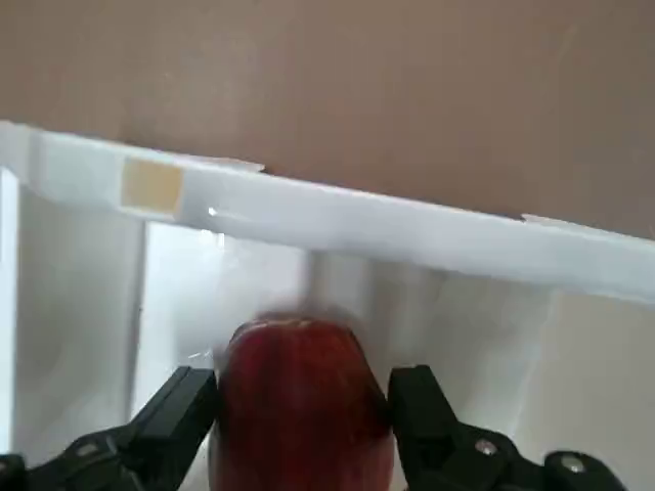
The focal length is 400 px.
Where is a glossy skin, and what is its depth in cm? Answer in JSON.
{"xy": [303, 427], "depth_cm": 11.6}
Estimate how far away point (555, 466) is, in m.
0.084
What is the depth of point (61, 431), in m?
0.153
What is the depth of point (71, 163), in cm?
6.5
